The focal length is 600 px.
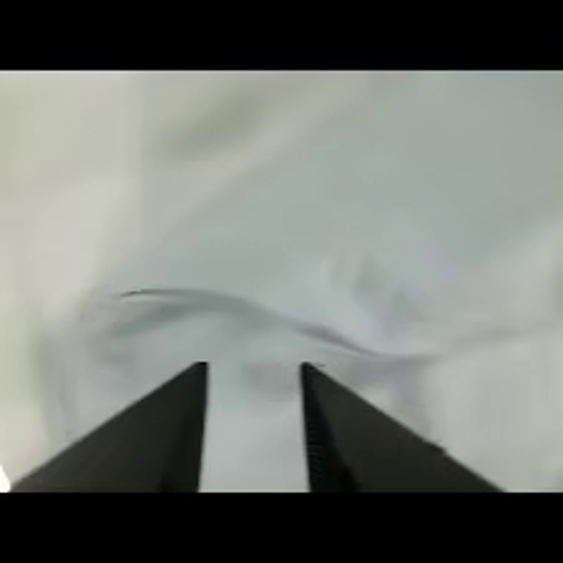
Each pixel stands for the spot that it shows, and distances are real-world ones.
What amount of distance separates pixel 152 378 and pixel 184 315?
0.095ft

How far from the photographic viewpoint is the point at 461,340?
10.48 inches

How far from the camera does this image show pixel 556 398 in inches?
11.72

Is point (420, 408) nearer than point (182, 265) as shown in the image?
No

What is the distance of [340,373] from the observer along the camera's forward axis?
256mm

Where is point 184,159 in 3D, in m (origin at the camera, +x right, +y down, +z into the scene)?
(-0.026, -0.045, 0.205)

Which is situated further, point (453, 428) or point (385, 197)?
point (453, 428)

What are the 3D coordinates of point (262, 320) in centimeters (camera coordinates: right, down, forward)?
(0.0, 1.1, 23.6)

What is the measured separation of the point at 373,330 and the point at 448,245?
4.6 cm

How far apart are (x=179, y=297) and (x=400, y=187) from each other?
93mm

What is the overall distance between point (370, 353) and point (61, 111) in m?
0.152

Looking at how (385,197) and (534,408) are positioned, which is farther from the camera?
(534,408)

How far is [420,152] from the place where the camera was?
226 mm

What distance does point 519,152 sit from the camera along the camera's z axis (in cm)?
23.6

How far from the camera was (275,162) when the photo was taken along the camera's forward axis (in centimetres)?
21.3

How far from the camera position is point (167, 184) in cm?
20.6

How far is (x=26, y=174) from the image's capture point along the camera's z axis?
0.194 m

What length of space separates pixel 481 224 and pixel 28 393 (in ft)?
0.615

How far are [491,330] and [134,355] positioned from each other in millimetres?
156

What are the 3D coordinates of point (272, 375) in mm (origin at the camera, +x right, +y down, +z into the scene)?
(4, 35, 247)

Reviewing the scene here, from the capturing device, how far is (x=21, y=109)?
18.7 centimetres
